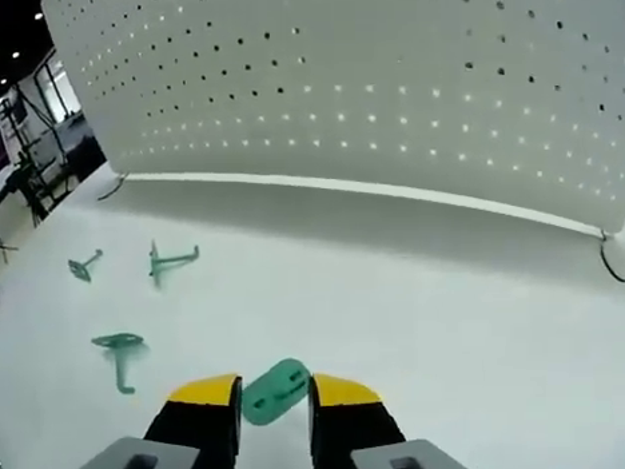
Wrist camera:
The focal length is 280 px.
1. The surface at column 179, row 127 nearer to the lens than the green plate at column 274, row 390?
nope
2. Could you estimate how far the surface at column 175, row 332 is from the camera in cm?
That's 17.8 cm.
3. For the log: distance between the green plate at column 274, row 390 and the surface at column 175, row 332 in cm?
9.0 cm or so.
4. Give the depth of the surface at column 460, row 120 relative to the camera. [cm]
Somewhere near 18.6 cm.
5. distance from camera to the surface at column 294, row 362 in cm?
About 14.7 cm from the camera.
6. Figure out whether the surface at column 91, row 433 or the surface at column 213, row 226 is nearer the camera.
The surface at column 91, row 433 sits closer.
